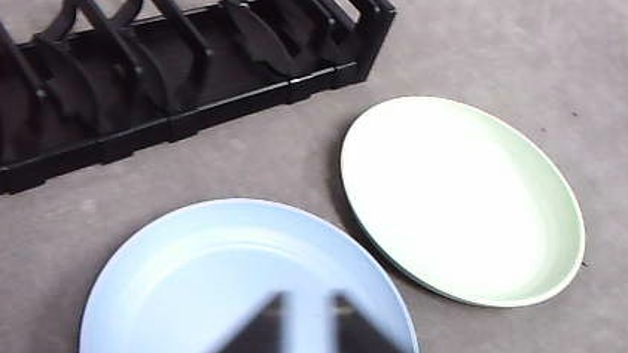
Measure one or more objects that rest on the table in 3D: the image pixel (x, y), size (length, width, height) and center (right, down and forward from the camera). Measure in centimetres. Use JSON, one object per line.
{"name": "light green plate", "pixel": [460, 200], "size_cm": [18.8, 18.5, 1.7], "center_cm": [11.7, 1.6, 53.8]}

